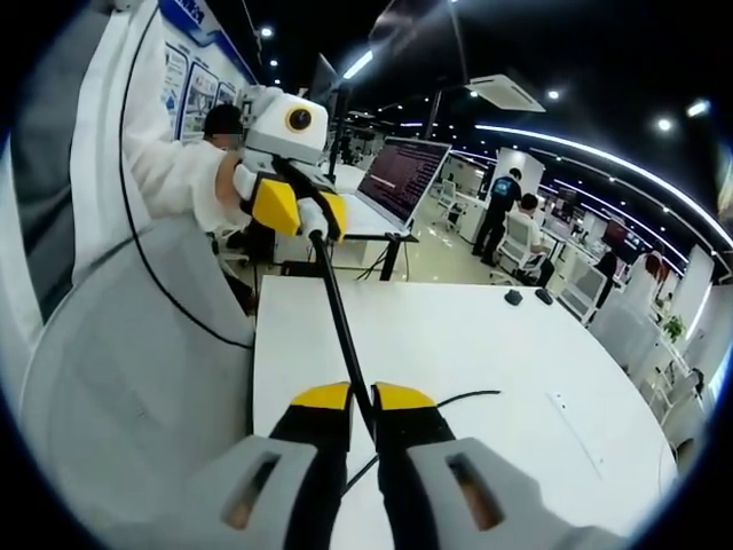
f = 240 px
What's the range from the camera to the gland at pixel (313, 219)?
around 14.1 centimetres

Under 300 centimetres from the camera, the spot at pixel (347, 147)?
no

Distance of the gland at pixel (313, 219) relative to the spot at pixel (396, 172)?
around 56.9 centimetres

